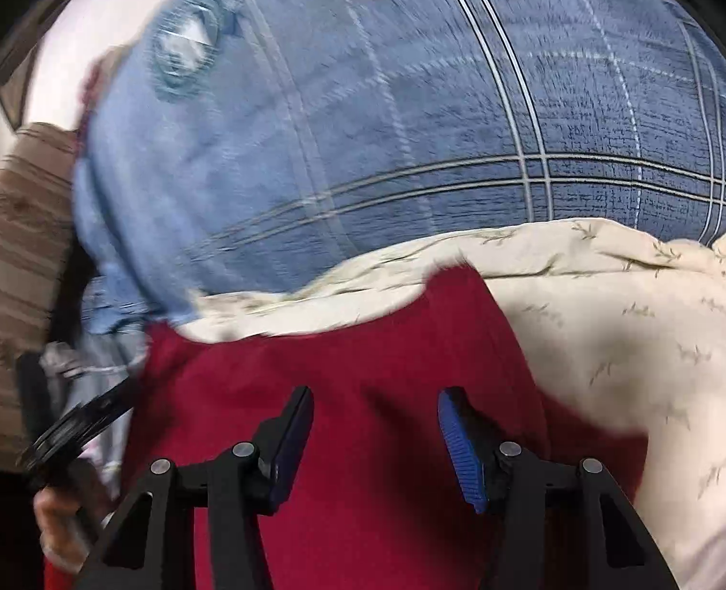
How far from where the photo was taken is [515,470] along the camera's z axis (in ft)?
0.196

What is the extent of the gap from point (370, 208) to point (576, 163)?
0.147 m

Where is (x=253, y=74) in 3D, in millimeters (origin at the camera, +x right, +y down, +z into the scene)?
(-91, -185, 183)

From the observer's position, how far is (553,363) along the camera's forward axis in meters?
0.135

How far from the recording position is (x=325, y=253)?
24.9 centimetres

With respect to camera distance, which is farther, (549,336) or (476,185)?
(476,185)

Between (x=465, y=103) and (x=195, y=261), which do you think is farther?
(x=195, y=261)

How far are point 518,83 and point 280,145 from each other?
7.01 inches

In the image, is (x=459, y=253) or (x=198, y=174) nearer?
(x=459, y=253)

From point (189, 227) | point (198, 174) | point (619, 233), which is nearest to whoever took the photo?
point (619, 233)

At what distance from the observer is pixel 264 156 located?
0.220 m

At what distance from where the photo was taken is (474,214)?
183 millimetres

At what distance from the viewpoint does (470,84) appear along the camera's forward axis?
0.452ft

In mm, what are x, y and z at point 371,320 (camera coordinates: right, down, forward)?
(6, 18, 206)

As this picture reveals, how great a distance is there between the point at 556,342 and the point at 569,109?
0.465 feet

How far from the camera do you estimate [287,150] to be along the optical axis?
0.689ft

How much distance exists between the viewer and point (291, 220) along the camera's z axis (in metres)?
0.240

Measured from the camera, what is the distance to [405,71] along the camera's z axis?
0.486 ft

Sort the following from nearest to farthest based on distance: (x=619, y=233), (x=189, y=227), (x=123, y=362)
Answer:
(x=619, y=233) → (x=189, y=227) → (x=123, y=362)

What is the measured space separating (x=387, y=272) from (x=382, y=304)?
0.98 inches

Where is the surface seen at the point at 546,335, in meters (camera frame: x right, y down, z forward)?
(0.106, 0.022, 0.148)

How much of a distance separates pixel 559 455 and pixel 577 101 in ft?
0.638

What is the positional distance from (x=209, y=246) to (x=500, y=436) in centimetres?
32.0
